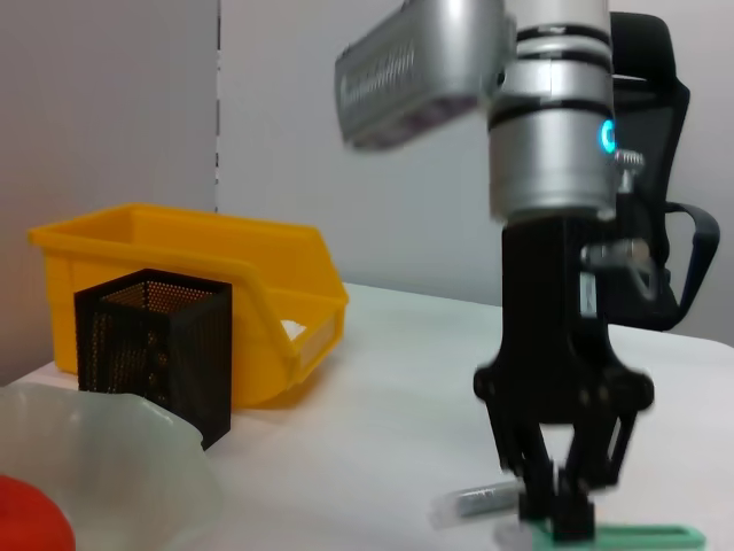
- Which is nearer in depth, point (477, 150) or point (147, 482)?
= point (147, 482)
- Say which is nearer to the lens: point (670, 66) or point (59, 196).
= point (59, 196)
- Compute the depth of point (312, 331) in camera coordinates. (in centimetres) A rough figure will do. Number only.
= 53
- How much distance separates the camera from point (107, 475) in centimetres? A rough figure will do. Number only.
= 40
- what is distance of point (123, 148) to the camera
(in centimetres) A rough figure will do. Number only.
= 69
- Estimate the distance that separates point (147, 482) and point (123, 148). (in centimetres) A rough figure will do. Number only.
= 41
